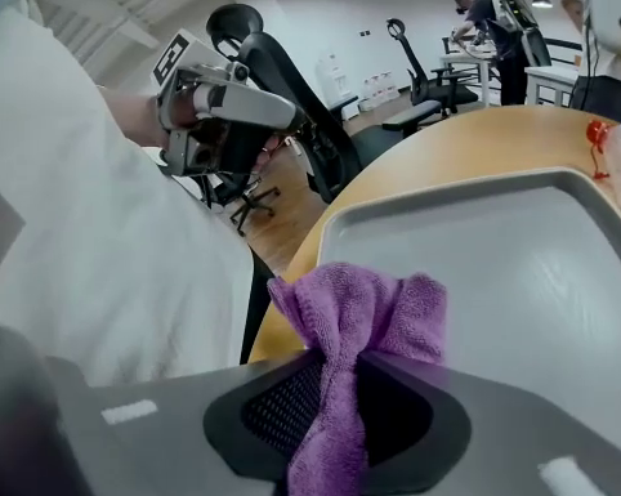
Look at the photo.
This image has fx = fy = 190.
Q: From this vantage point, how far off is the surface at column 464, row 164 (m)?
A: 0.183 m
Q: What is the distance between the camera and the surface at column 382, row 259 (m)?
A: 0.140 m
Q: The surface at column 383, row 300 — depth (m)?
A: 0.104 m
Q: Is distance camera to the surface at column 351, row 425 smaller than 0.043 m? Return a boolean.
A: false
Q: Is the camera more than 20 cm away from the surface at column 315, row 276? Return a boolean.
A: false
